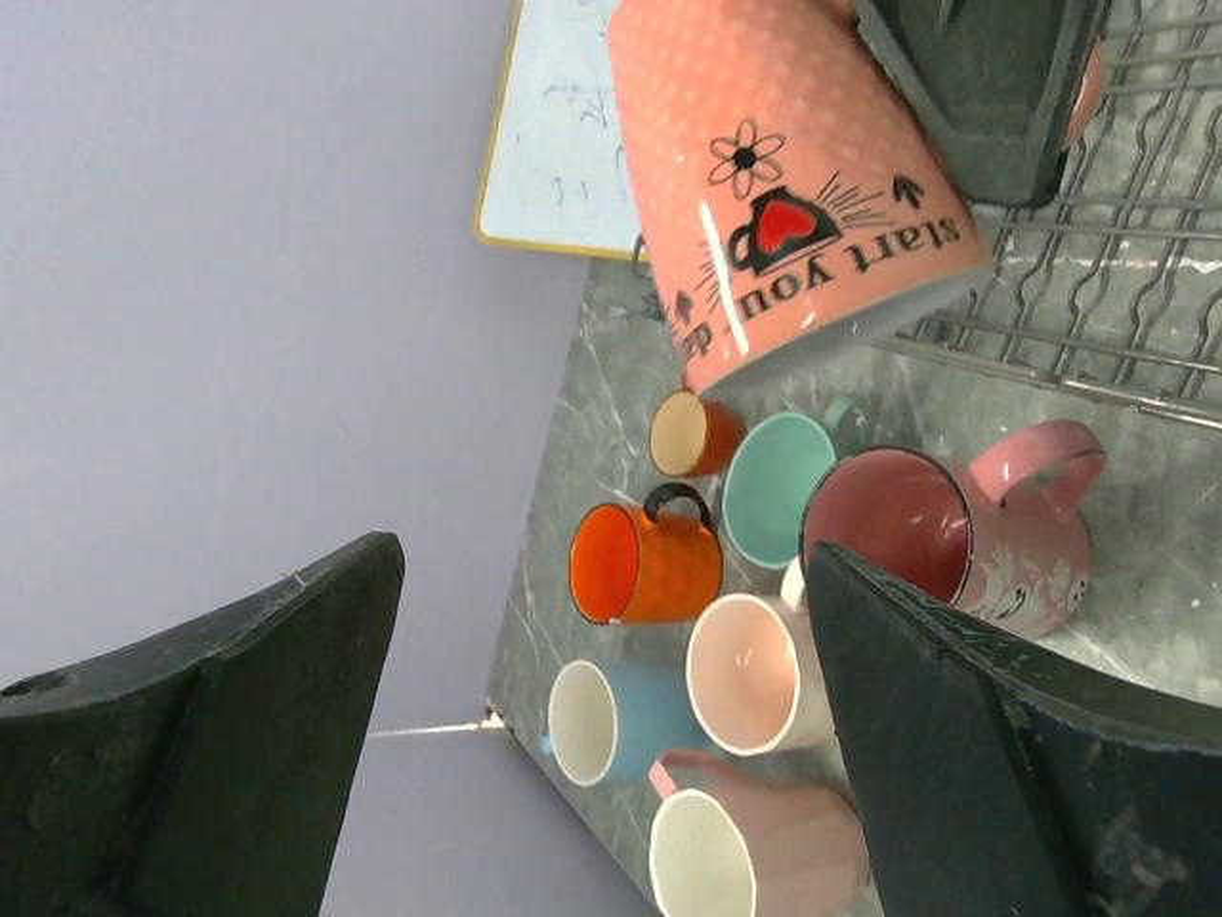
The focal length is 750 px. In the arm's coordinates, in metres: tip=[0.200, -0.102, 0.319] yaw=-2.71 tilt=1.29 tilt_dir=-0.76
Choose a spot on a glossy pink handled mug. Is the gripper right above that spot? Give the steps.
Glossy pink handled mug: pixel (986, 533)
Spot straight below the gripper: (1178, 604)
Offset right in the picture: about -0.028 m
Offset up in the picture: about 0.026 m
Picture right, in the arm's axes = (cos(yaw), sin(yaw)) = (cos(-2.71), sin(-2.71)) = (-0.908, -0.418)
Picture up, in the arm's axes = (-sin(yaw), cos(yaw)) = (0.418, -0.908)
Move = offset right * picture right + offset up * picture up = -0.028 * (-0.908, -0.418) + 0.026 * (0.418, -0.908) = (0.036, -0.012) m
Goal = tip + move = (0.200, -0.102) + (0.036, -0.012) = (0.236, -0.114) m
Length of the move = sqrt(0.036^2 + (-0.012)^2) = 0.038 m
Lined up (within 0.02 m)? 0.038 >= 0.02, so no
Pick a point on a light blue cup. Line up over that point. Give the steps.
Light blue cup: pixel (617, 715)
Spot straight below the gripper: (1178, 604)
Offset right in the picture: about -0.283 m
Offset up in the picture: about -0.062 m
Picture right, in the arm's axes = (cos(yaw), sin(yaw)) = (cos(-2.71), sin(-2.71)) = (-0.908, -0.418)
Picture up, in the arm's axes = (-sin(yaw), cos(yaw)) = (0.418, -0.908)
Move = offset right * picture right + offset up * picture up = -0.283 * (-0.908, -0.418) + (-0.062) * (0.418, -0.908) = (0.231, 0.175) m
Goal = tip + move = (0.200, -0.102) + (0.231, 0.175) = (0.431, 0.073) m
Length of the move = sqrt(0.231^2 + 0.175^2) = 0.290 m
Lined up before moving (within 0.02 m)? 0.290 >= 0.02, so no
